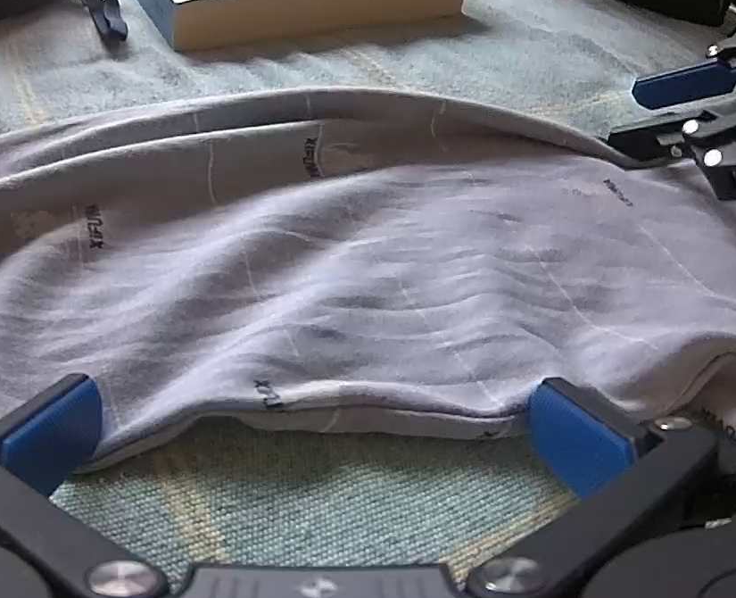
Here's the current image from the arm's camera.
Query: How far back from the lens is the green bed cover at <288, 490>? (in metres)
Result: Approx. 0.142 metres.
Query: For this image, determine the depth of the grey garment at <235, 268>. (in metres)
Result: Approx. 0.189 metres.
Query: Can you tell how far the surface at <520, 27> is from the camera? (in metres)
Result: Approx. 0.366 metres.
